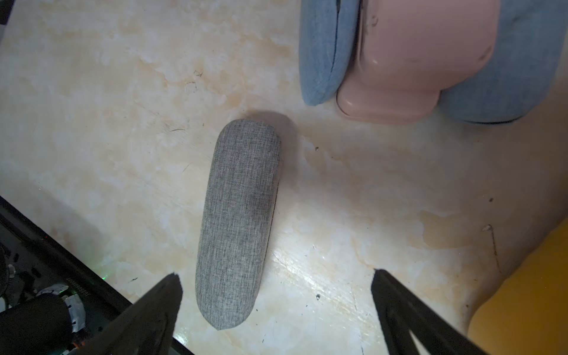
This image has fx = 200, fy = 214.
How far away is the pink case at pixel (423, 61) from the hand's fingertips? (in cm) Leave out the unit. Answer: 14.0
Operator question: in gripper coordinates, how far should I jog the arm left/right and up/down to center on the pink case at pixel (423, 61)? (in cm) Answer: 8.3 to the right and 9.0 up
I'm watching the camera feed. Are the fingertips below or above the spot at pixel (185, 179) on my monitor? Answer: below
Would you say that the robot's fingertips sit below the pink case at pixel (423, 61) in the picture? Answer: yes
